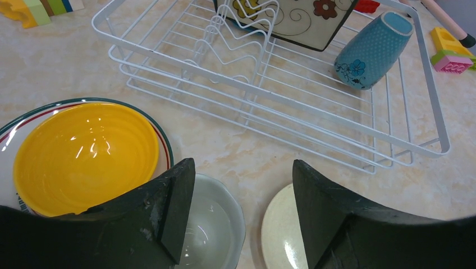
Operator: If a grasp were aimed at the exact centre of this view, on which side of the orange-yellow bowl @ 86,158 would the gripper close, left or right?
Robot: right
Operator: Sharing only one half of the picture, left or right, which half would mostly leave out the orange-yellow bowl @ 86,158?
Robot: right
